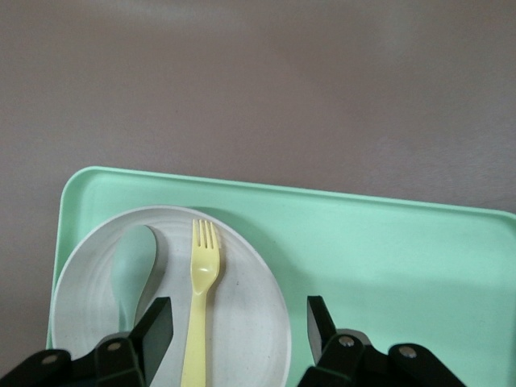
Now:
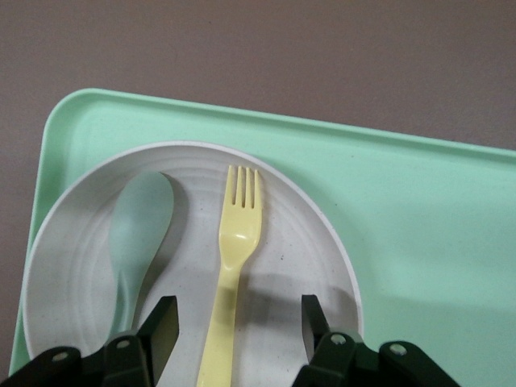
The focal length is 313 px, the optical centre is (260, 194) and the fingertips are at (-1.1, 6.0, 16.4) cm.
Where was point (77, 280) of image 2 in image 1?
[90, 308]
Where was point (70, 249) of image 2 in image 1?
[84, 285]
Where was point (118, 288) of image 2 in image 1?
[120, 312]
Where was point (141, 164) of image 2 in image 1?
[131, 221]
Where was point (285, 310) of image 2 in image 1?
[242, 322]
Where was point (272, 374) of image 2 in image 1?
[237, 372]
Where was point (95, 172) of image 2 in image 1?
[99, 230]
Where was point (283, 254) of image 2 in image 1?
[238, 280]
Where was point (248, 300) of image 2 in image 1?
[215, 316]
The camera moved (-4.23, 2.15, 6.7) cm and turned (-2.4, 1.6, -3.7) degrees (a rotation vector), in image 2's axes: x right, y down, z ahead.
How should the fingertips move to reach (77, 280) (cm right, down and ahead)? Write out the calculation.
Match in image 1: (90, 308)
Lens distortion: small
Corrected for the turn = (90, 308) rotated by (2.4, -1.6, 3.7) degrees = (74, 284)
Shift in y = 284 - 280 = 4 px, too small to triangulate
Estimated depth ≈ 19.6 cm
Right of the camera = (x - centre x) × depth / focal length = (77 - 260) × 19.6 / 313 = -11.5 cm
Down from the camera = (y - centre y) × depth / focal length = (280 - 194) × 19.6 / 313 = 5.4 cm
Offset = (right, down, depth) - fingertips = (-11.5, 5.4, 19.6) - (-1.1, 6.0, 16.4) = (-10.4, -0.6, 3.2) cm
Between the fingers? no
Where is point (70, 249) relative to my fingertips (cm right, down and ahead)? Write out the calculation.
Match in image 1: (84, 285)
Lens distortion: small, but the parallax is too slight for a reliable depth
Estimated depth ≈ 19.1 cm
Right of the camera = (x - centre x) × depth / focal length = (70 - 260) × 19.1 / 313 = -11.6 cm
Down from the camera = (y - centre y) × depth / focal length = (249 - 194) × 19.1 / 313 = 3.4 cm
Offset = (right, down, depth) - fingertips = (-11.6, 3.4, 19.1) - (-1.1, 6.0, 16.4) = (-10.5, -2.6, 2.7) cm
Between the fingers? no
